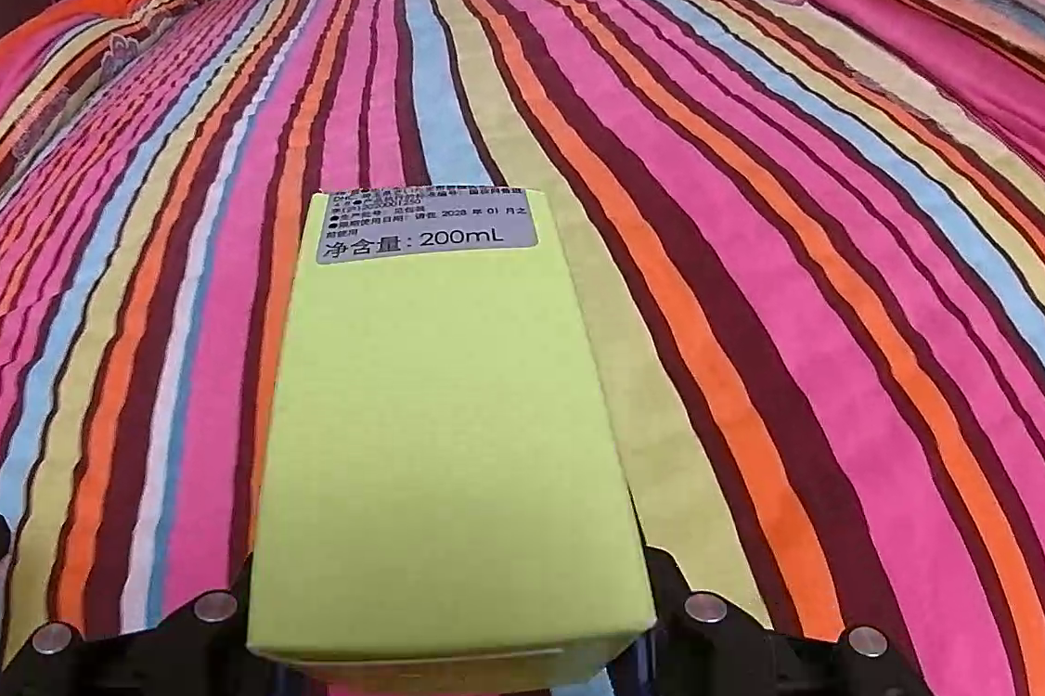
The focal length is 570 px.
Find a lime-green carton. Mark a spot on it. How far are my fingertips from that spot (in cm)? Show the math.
Where the fingertips would meet: at (465, 510), depth ≈ 12.9 cm
Lime-green carton: at (442, 439), depth ≈ 7.6 cm
Forward = object depth - fingertip depth = 7.6 - 12.9 = -5.3 cm
Right of the fingertips ≈ -0.4 cm
Down from the fingertips ≈ -2.5 cm
Total distance = sqrt(forward^2 + right^2 + down^2) = sqrt((-5.3)^2 + (-0.4)^2 + (-2.5)^2) = 5.9 cm
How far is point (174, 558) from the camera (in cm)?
18.8
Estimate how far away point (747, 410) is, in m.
0.184
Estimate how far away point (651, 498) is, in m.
0.173
